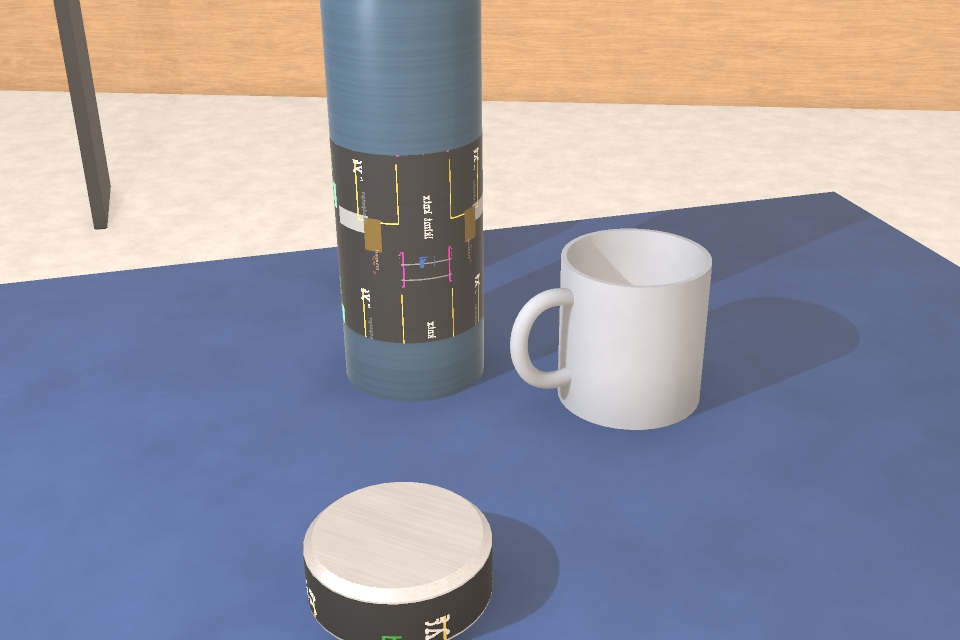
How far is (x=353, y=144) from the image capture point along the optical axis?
596mm

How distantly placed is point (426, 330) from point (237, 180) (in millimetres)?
2451

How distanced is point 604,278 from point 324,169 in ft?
8.09

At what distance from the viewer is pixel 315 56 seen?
367.8 cm

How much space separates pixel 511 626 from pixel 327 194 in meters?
2.46

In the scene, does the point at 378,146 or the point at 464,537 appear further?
the point at 378,146

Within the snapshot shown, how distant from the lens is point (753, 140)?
3.26 m

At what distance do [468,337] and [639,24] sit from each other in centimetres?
305.7

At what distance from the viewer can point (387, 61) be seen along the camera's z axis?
56.7 centimetres

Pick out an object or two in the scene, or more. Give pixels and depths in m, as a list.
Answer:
- mug (625, 329): 0.601 m

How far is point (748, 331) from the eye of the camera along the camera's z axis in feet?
2.42

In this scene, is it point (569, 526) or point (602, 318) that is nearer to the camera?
point (569, 526)

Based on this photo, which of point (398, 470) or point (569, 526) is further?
point (398, 470)

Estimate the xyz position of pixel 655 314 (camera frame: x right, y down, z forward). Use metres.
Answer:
(0.096, -0.003, 0.596)

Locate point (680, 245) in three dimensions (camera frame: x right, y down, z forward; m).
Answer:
(0.120, -0.045, 0.652)

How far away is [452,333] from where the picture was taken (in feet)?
2.12

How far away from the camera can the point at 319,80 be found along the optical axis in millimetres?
3714

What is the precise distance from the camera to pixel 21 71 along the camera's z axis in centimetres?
382.0
